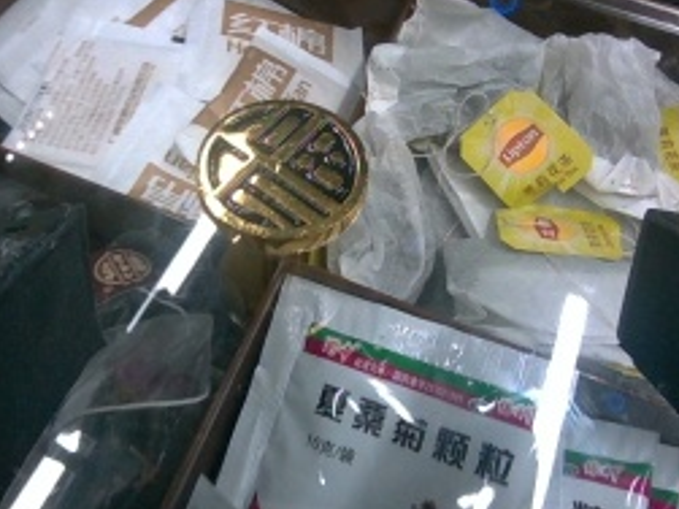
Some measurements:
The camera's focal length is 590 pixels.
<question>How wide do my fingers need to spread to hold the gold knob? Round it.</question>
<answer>3 cm</answer>
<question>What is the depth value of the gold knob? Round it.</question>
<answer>11 cm</answer>
